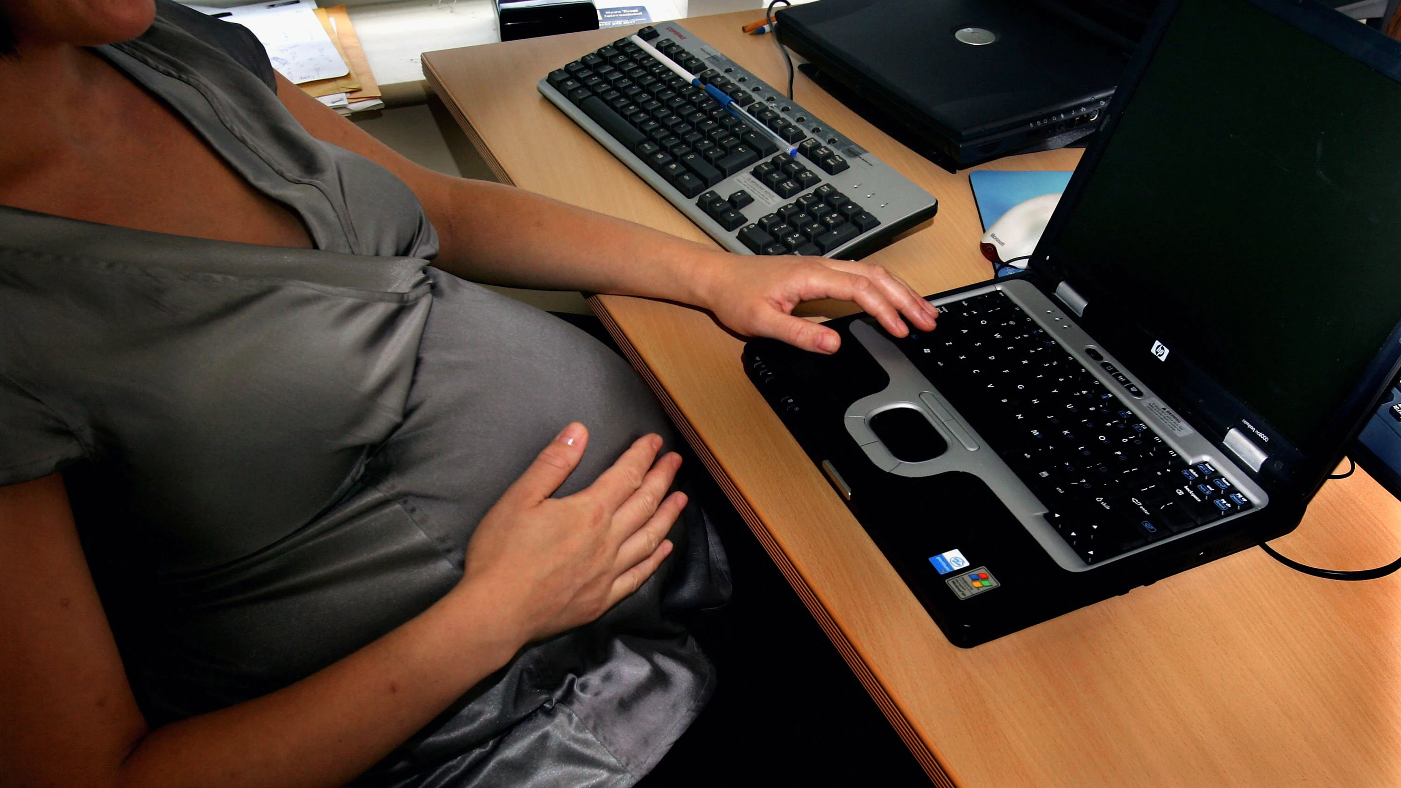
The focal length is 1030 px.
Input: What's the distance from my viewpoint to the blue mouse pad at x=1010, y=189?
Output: 42.4 in.
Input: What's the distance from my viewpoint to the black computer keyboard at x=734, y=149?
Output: 40.8 in.
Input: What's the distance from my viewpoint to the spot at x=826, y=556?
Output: 29.9 in.
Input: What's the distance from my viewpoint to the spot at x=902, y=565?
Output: 29.0 in.
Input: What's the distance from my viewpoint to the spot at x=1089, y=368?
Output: 32.7 in.
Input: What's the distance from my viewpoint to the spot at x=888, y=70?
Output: 44.6 in.
